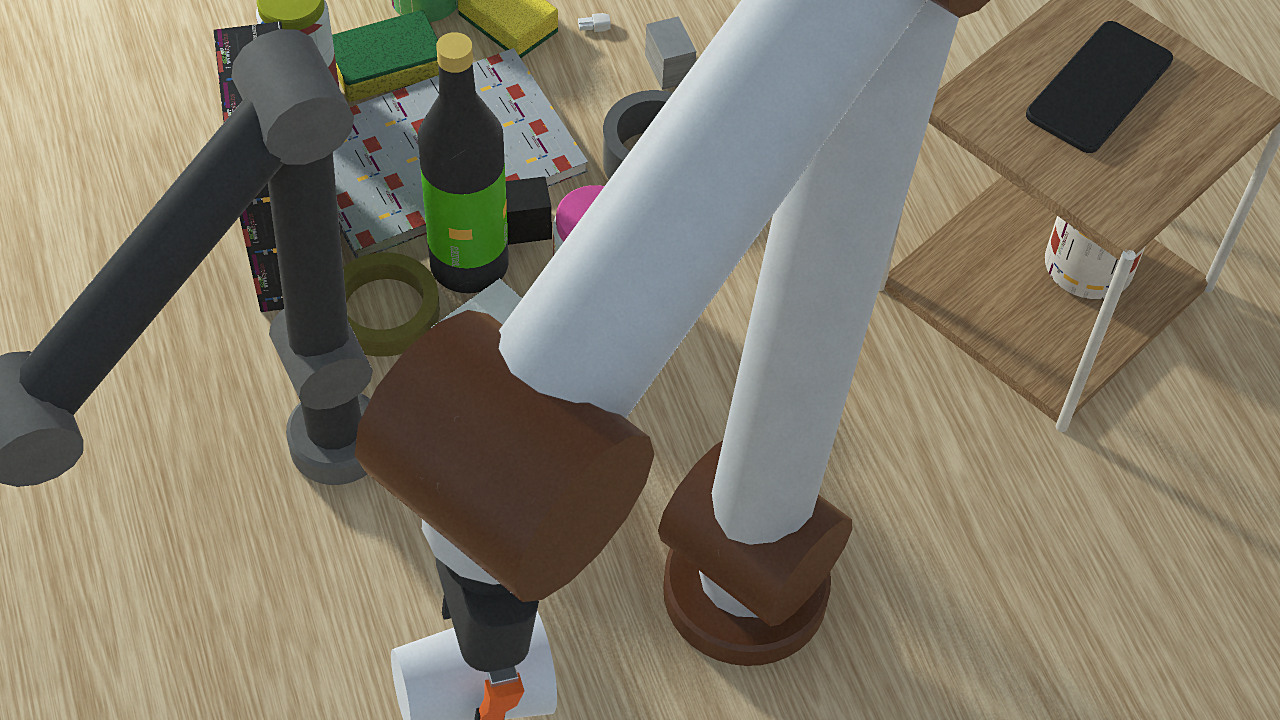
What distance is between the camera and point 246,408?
5.888 feet

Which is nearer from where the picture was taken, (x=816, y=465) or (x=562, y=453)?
(x=562, y=453)

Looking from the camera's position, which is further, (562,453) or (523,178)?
(523,178)

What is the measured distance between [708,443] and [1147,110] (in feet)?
1.586

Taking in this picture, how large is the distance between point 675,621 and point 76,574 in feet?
1.700

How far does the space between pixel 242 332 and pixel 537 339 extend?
88.0 centimetres

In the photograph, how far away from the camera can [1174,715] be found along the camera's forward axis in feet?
5.420

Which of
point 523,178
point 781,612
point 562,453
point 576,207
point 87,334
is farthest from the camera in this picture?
point 523,178

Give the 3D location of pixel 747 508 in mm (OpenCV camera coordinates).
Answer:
(83, 115, 1523)

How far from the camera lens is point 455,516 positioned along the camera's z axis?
1.011 meters

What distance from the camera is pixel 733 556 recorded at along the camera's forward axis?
156.4 centimetres

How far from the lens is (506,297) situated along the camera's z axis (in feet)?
6.063

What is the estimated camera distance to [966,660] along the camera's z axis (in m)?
1.675

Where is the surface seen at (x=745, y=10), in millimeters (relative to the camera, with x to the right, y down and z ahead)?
(57, -189, 1060)

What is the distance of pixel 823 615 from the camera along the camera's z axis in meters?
1.676

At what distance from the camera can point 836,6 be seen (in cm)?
104.5

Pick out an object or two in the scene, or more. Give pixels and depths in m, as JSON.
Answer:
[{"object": "bottle", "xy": [463, 177], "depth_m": 1.731}]

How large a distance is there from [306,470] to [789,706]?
472 mm
